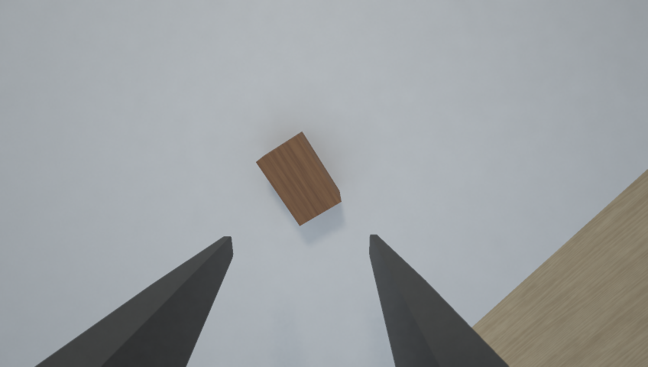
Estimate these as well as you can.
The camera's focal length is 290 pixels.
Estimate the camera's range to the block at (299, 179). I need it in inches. Approx. 7.1 inches.
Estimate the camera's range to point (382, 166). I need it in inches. Approx. 8.0 inches.
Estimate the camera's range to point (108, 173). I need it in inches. Approx. 8.1 inches.
